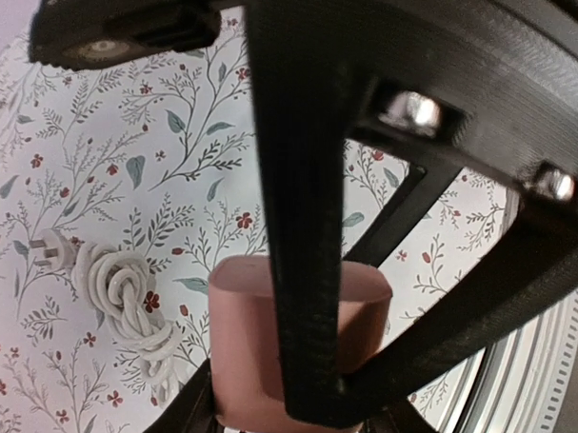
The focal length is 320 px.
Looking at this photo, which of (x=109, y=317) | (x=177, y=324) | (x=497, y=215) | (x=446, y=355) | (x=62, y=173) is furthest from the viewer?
(x=497, y=215)

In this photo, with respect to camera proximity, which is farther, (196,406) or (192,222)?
(192,222)

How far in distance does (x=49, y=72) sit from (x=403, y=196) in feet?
1.411

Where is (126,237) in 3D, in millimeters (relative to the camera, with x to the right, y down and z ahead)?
(-142, 19, 259)

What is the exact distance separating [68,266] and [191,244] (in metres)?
0.110

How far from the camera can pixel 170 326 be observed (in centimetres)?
21.8

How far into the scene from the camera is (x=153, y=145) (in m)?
0.287

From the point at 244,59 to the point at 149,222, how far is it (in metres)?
0.202

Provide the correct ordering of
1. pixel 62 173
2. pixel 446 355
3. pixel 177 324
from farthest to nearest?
pixel 62 173 → pixel 177 324 → pixel 446 355

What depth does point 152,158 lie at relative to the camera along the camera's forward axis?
283mm

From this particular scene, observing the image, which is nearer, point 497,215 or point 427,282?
point 427,282

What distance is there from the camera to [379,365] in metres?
0.055

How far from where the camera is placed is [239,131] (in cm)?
29.9

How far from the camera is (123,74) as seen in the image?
1.015ft

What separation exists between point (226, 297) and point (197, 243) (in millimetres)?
209

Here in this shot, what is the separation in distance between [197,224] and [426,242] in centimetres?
20.7

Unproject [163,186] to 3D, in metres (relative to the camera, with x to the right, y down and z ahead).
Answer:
(-0.113, -0.026, 0.276)

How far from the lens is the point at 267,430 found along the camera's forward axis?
0.071 m

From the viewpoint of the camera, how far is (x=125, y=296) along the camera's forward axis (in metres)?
0.207

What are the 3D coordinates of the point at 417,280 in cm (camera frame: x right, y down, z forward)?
(11.5, 5.8, 27.3)

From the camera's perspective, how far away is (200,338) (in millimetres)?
242

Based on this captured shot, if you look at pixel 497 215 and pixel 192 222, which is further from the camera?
pixel 497 215

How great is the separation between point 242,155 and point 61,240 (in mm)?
174
